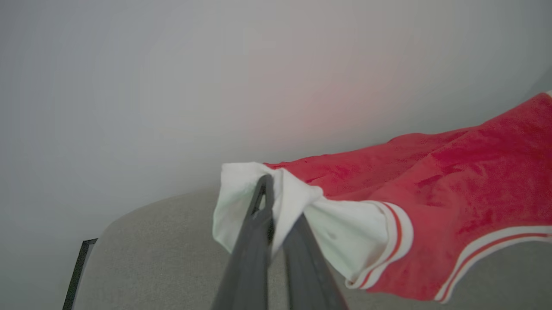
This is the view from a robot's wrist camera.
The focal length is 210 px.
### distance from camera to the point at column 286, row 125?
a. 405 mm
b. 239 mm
a

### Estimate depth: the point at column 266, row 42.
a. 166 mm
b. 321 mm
b

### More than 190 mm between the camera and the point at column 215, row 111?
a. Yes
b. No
a

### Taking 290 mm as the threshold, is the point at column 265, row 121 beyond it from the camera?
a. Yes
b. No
a

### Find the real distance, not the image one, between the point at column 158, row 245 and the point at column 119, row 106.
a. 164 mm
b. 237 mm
b

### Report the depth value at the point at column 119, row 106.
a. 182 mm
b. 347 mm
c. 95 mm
b

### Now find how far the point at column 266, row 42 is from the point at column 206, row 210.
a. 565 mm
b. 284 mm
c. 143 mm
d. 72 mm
b

